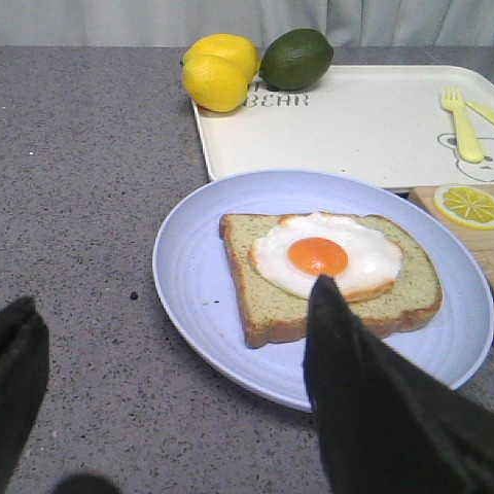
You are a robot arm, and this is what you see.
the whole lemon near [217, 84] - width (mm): 68
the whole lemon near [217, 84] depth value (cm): 53
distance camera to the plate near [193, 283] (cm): 36
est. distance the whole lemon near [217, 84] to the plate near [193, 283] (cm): 25
